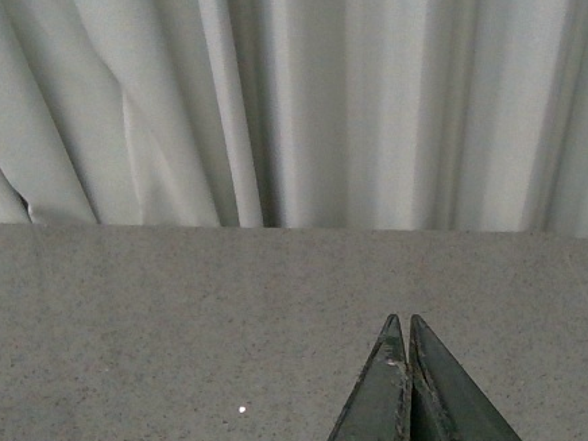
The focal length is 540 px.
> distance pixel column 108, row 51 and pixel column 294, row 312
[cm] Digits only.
32
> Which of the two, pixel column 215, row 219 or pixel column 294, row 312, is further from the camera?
pixel column 215, row 219
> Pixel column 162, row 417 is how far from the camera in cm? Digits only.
44
